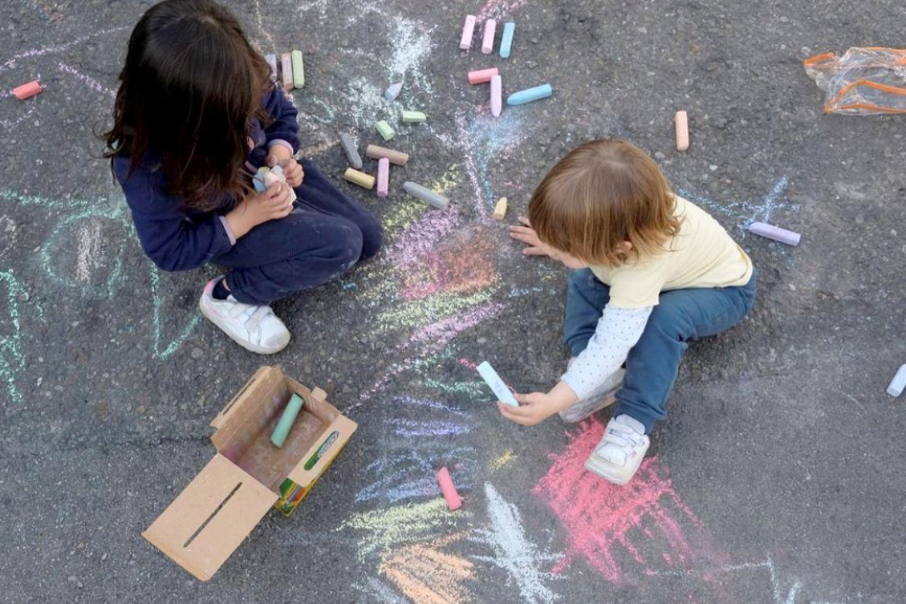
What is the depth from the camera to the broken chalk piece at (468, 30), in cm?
359.4
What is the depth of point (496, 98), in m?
3.434
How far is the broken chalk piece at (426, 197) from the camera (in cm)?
322.9
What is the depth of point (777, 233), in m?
3.035
